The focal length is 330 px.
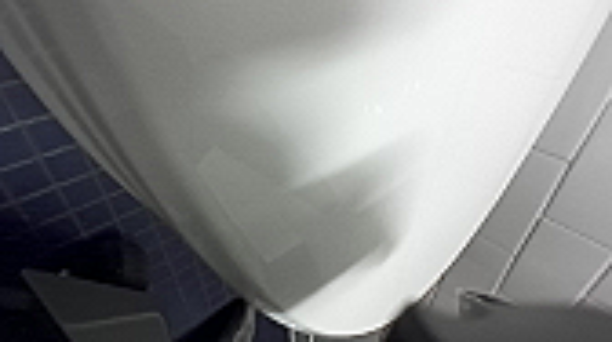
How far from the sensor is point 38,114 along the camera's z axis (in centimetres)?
42.5

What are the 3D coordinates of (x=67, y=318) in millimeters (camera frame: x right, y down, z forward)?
(-244, 145, 338)

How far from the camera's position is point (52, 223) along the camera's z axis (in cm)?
49.2

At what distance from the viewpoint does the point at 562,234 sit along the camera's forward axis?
0.378m

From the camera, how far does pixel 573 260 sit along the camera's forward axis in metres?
0.380

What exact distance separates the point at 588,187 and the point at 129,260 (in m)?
0.595

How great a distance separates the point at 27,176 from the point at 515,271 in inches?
26.84

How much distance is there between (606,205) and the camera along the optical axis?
33.5 cm

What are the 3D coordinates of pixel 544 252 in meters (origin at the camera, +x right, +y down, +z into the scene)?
(0.304, 0.091, 0.402)

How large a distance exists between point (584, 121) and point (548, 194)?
0.091 m

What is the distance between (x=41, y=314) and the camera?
0.325 meters

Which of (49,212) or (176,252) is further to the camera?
(176,252)

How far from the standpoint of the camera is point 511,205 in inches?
16.14

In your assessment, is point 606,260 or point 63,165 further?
point 63,165

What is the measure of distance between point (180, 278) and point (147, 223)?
0.604ft

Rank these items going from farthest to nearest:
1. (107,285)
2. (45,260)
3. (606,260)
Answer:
(45,260)
(107,285)
(606,260)

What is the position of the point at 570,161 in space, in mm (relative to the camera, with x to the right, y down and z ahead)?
(287, -19, 344)

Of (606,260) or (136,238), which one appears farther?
(136,238)

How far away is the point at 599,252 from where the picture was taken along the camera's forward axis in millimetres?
357

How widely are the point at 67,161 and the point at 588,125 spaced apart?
0.644m

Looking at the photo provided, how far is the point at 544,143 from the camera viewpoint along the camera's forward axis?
355mm

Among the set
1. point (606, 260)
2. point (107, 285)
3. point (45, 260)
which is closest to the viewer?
point (606, 260)

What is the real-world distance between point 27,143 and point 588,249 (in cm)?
70.3
